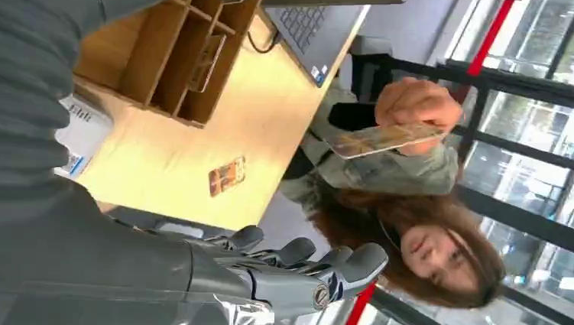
[request] How far from the camera would you say the spot at pixel x=403, y=66 is? Reply in plain English.
[reply] From the look of it, the spot at pixel x=403, y=66 is 42.9 inches from the camera.
[request] How far from the camera would you say the spot at pixel x=290, y=128 is? Reply in plain English.
[reply] From the look of it, the spot at pixel x=290, y=128 is 28.1 inches from the camera.
[request] How far from the camera would you say the spot at pixel x=160, y=17 is? Reply in plain English.
[reply] From the look of it, the spot at pixel x=160, y=17 is 12.5 inches from the camera.
[request] How far from the camera would you say the spot at pixel x=246, y=175 is? Reply in plain English.
[reply] From the look of it, the spot at pixel x=246, y=175 is 25.7 inches from the camera.
[request] How far from the camera would you say the spot at pixel x=444, y=76 is? Reply in plain English.
[reply] From the look of it, the spot at pixel x=444, y=76 is 40.6 inches from the camera.
[request] How far from the camera would you say the spot at pixel x=233, y=204 is? Reply in plain English.
[reply] From the look of it, the spot at pixel x=233, y=204 is 25.8 inches from the camera.
[request] I need the actual distance from the spot at pixel x=403, y=66 to the spot at pixel x=246, y=175, not the on-screen one. Reply in plain English.
[reply] Taking depth into account, the spot at pixel x=403, y=66 and the spot at pixel x=246, y=175 are 28.7 inches apart.
